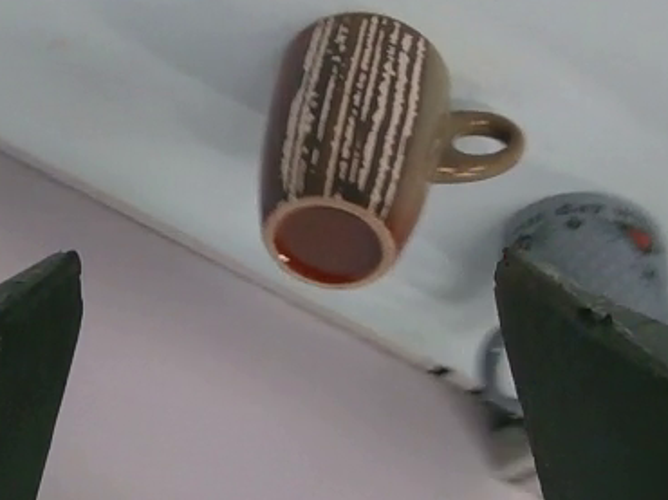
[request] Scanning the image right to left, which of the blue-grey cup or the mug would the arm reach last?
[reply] The mug
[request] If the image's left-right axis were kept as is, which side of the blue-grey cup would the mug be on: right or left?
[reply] Left
